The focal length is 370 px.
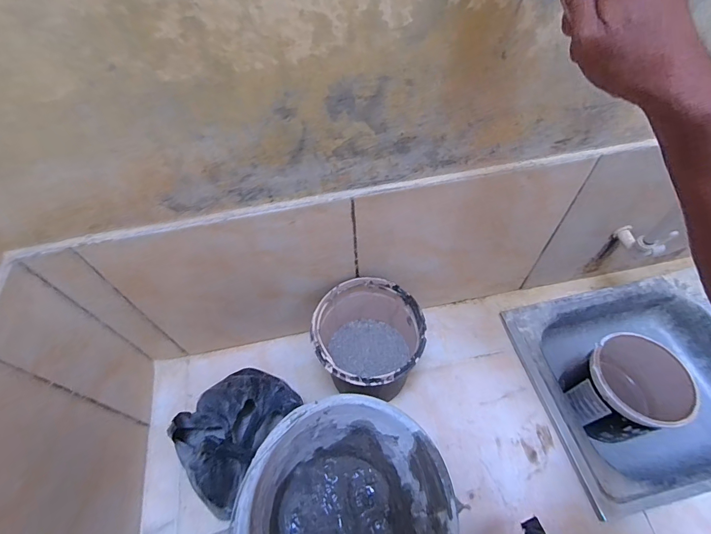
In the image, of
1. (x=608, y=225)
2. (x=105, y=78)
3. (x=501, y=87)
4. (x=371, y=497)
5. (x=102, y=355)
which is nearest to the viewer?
(x=105, y=78)

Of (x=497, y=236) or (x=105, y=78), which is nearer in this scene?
(x=105, y=78)

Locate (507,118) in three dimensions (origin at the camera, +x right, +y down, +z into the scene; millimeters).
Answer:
(204, -198, 492)

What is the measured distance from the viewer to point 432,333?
822 mm

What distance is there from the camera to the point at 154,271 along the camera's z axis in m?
0.594

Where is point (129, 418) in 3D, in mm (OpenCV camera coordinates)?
(-418, 280, 682)

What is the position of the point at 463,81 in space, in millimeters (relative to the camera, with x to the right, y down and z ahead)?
(129, -221, 440)

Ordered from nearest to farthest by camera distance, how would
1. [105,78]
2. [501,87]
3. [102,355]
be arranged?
[105,78]
[501,87]
[102,355]

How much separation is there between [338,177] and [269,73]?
169 millimetres

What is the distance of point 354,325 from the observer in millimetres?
771

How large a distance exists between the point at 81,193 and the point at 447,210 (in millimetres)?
504

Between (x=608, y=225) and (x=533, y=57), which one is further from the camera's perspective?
(x=608, y=225)

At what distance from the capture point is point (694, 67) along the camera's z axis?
26.4 centimetres

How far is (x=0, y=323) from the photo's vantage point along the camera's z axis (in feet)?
1.522

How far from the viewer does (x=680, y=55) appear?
263 mm

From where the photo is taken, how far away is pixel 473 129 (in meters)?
0.500

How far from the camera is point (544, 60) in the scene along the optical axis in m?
0.432

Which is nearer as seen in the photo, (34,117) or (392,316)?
(34,117)

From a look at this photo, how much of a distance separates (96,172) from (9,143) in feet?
0.261

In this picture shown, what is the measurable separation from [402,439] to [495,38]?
506mm

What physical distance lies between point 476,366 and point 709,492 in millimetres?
420

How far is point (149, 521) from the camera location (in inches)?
25.47

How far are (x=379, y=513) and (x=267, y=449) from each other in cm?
22.0
